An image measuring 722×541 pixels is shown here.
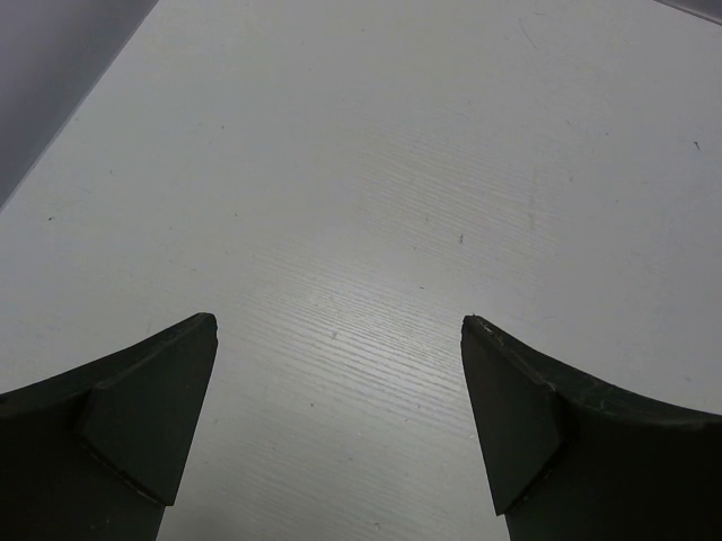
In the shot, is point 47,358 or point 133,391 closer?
point 133,391

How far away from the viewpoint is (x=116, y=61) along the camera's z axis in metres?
0.37

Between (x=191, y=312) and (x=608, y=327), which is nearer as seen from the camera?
(x=191, y=312)

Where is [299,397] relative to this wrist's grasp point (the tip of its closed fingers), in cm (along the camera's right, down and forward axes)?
(-3.0, 6.6, 14.9)

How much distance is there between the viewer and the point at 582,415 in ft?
0.23

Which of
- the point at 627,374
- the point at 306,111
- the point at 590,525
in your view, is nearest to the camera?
the point at 590,525

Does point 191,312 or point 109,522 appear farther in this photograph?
point 191,312

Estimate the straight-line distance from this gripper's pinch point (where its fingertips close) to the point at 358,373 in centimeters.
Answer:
16.6

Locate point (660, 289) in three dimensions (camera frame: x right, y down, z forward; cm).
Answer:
(24.9, 1.2, 35.5)

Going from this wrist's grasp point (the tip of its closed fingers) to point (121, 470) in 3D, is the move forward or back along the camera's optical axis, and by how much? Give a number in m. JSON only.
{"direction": "back", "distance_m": 0.059}

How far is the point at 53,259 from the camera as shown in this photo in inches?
12.22

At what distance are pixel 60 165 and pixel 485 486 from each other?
386mm

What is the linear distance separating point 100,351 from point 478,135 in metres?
0.34

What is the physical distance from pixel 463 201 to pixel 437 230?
3.6 cm

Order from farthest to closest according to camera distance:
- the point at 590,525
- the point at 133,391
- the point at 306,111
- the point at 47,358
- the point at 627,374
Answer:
the point at 306,111
the point at 627,374
the point at 47,358
the point at 133,391
the point at 590,525

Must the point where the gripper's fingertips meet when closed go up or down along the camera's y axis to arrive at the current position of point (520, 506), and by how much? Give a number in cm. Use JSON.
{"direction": "down", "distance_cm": 3.4}

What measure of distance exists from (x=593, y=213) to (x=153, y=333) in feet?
1.18

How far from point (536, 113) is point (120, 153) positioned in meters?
0.36

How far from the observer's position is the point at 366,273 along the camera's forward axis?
33.2 centimetres

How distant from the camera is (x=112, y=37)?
0.38 meters

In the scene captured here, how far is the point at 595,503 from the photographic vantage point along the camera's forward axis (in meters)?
0.07

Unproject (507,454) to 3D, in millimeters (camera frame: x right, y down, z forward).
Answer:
(37, 43, 104)

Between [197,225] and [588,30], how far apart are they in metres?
0.42

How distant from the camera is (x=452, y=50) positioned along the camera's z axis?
412mm

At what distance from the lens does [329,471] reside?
0.28 meters

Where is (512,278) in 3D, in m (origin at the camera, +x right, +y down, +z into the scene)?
(0.124, 0.003, 0.343)

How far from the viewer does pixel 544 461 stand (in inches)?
3.27
